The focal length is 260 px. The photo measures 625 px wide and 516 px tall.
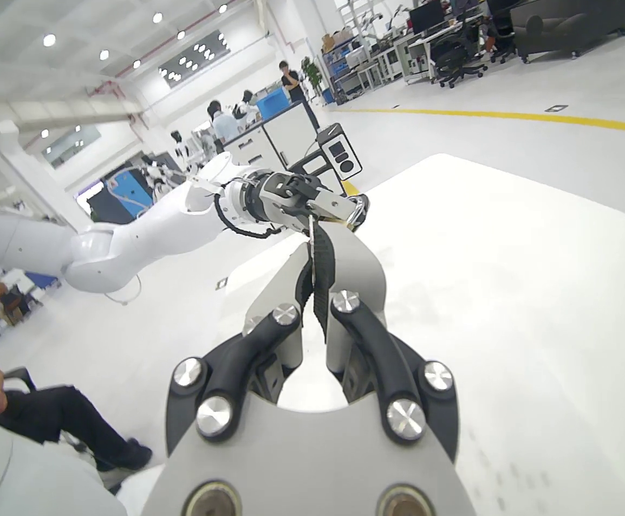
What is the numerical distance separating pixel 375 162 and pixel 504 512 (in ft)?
9.432

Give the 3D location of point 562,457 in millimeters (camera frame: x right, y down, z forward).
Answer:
(170, 136, 169)

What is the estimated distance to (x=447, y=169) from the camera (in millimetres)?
533

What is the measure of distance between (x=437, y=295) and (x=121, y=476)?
5.933 ft

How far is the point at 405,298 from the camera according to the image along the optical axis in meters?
0.342

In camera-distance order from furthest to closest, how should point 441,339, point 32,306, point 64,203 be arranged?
point 32,306 → point 64,203 → point 441,339

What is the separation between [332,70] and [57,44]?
4.769 meters

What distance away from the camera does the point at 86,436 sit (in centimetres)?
109.7

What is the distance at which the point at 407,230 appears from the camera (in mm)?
450

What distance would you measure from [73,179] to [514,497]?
746.6 cm

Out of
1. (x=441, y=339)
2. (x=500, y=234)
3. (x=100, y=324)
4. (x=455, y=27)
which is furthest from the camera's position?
(x=455, y=27)

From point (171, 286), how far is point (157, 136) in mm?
4755

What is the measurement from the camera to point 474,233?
0.366 meters

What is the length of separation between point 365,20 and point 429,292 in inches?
249.32

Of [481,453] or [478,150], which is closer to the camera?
[481,453]

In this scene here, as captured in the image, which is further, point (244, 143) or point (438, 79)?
point (438, 79)

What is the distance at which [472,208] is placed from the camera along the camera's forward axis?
0.409m

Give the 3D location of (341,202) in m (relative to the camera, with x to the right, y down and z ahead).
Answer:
(0.028, -0.050, 0.236)

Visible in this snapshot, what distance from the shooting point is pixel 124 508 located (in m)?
0.354

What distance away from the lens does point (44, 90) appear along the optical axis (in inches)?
161.16

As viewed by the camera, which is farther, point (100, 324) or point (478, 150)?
point (100, 324)

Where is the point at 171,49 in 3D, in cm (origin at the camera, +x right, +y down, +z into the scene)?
(-311.7, -463.6, 513.4)

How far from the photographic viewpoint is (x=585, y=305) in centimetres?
23.0
